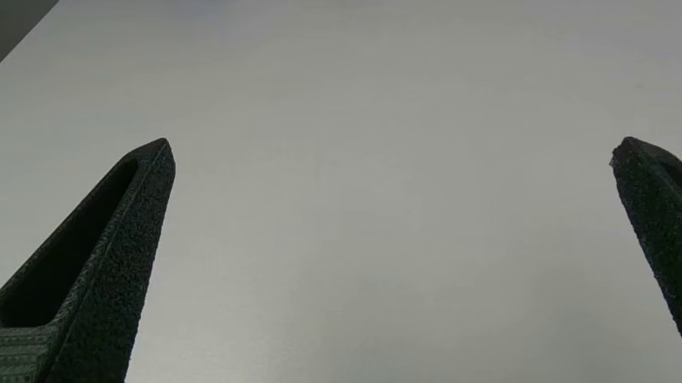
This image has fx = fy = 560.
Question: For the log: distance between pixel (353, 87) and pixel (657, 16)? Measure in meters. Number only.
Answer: 0.26

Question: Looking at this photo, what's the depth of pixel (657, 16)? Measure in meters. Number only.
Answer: 0.43

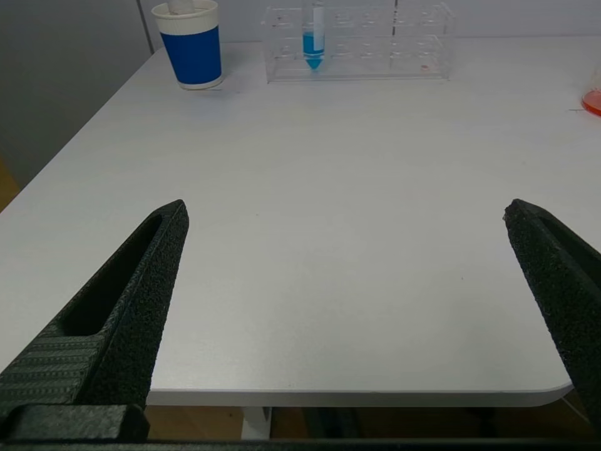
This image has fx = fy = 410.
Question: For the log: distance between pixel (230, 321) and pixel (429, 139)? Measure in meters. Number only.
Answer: 0.27

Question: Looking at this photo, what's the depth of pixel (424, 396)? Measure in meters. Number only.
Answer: 0.21

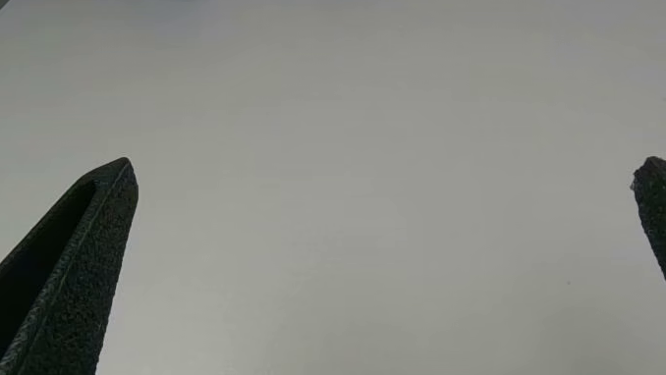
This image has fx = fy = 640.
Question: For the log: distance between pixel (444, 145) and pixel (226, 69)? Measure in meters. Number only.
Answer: 0.16

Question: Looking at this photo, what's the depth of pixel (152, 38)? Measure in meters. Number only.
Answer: 0.45

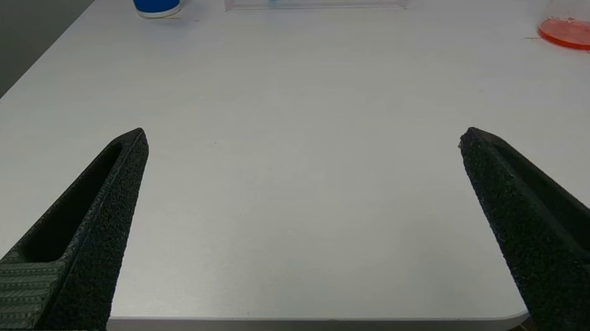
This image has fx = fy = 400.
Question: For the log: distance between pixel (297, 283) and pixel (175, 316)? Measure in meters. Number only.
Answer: 0.07

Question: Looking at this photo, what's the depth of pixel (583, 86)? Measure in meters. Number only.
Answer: 0.38

